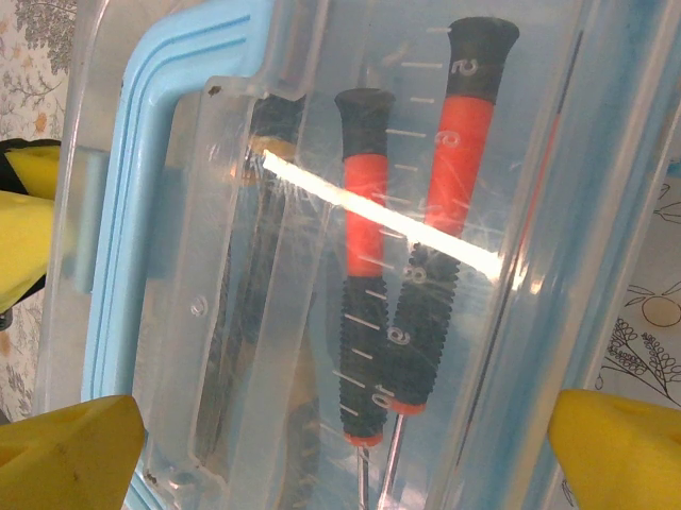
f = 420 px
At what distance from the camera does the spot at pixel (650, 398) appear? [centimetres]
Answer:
approximately 15.0 cm
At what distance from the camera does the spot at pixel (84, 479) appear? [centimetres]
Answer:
approximately 7.4 cm
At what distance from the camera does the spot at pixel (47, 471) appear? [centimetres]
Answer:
approximately 6.5 cm
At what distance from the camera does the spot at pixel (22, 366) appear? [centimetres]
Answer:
approximately 42.4 cm
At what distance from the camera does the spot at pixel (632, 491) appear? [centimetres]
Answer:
approximately 7.0 cm
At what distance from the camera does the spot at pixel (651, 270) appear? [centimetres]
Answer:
approximately 14.9 cm
